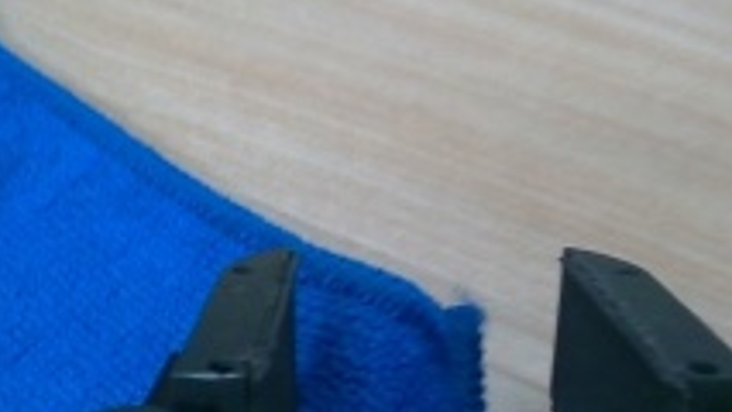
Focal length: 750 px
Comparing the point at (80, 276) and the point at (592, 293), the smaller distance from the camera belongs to the point at (592, 293).
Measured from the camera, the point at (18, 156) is 6 in away.
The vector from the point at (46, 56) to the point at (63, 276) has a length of 3 in.
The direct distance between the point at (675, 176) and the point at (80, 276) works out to 5 in.
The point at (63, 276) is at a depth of 5 in.
